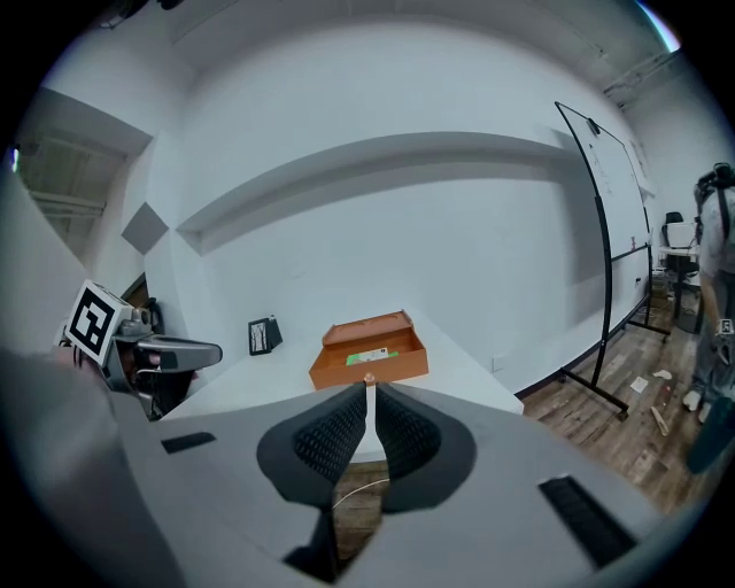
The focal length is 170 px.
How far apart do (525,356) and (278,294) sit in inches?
61.54

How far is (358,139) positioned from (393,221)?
0.400m

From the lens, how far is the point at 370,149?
0.663m

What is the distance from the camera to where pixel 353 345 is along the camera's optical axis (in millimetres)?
479

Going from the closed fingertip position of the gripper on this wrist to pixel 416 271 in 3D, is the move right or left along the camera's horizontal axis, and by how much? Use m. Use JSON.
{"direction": "right", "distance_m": 0.239}

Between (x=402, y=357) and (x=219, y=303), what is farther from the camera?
(x=219, y=303)

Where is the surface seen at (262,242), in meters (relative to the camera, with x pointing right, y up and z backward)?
(-0.563, 0.276, -0.819)

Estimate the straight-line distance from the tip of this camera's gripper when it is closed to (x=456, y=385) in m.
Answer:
0.283

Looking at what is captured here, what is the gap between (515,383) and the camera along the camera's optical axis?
91.1 cm

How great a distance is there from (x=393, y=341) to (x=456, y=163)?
0.978 metres

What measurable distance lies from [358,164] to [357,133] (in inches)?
6.99

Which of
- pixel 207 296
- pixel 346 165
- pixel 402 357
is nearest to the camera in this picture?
pixel 402 357

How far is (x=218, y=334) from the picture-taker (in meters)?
0.882

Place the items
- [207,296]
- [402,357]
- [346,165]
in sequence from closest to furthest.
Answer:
[402,357] < [346,165] < [207,296]

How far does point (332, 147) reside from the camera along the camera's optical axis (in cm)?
59.9

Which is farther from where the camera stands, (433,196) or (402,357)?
(433,196)

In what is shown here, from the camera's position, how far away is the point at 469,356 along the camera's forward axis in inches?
14.61

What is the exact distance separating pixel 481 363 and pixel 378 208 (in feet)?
3.415

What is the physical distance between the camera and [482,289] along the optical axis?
832mm

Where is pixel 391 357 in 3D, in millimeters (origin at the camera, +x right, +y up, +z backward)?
(45, -127, -337)

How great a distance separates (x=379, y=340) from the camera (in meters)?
0.481

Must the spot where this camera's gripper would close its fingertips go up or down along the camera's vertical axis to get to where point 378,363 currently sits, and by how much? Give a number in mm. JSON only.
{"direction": "down", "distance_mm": 86}

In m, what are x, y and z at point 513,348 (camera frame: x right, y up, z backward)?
(0.909, -0.336, -0.876)

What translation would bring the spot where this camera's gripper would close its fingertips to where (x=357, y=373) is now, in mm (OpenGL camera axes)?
(-15, -110, -234)

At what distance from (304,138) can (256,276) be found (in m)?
0.720

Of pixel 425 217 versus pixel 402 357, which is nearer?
pixel 402 357

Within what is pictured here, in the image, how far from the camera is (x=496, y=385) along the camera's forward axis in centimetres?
25.5
